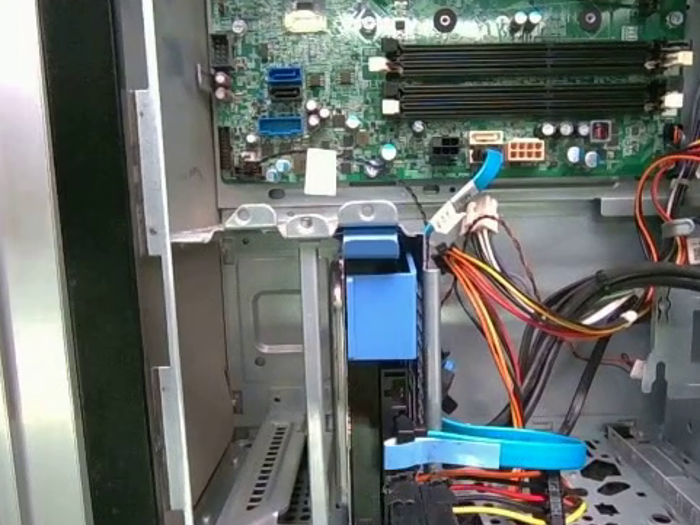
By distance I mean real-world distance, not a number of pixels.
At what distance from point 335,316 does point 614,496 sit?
182 millimetres

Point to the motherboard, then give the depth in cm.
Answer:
[444, 51], 30.2 cm

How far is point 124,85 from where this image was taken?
15.8 centimetres

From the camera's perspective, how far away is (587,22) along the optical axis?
302 mm

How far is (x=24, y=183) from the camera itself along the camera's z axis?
0.337m

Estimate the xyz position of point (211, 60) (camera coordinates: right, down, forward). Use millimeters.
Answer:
(-71, -103, 302)

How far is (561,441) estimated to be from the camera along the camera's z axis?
0.182m

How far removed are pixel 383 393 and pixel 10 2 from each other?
30.7cm

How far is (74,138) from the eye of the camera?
156 mm

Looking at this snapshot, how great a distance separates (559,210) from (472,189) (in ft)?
0.292

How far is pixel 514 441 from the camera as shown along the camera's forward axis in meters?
0.181

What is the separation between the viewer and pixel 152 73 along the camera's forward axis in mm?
162

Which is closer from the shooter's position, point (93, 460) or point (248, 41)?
point (93, 460)

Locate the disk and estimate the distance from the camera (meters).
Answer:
(380, 309), 0.175 meters

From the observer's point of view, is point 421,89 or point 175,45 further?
point 421,89

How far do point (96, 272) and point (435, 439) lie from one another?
0.112 m

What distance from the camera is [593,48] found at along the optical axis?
30.0 centimetres

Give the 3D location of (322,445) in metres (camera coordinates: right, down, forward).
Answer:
(-0.009, 0.060, 0.185)

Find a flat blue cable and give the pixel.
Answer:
(488, 448)
